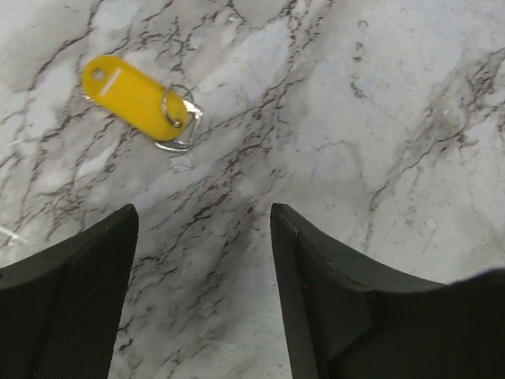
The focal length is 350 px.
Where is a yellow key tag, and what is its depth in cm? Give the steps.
Location: (113, 83)
Edges: (84, 68), (194, 136)
Size in pixels = √((194 - 84)² + (136 - 68)²) = 129 px
True size ≈ 5.5 cm
Depth = focal length · true size / size in pixels = 350 · 5.5 / 129 = 14.9 cm
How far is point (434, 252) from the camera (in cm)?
19.2
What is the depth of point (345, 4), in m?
0.184
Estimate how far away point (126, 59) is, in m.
0.156
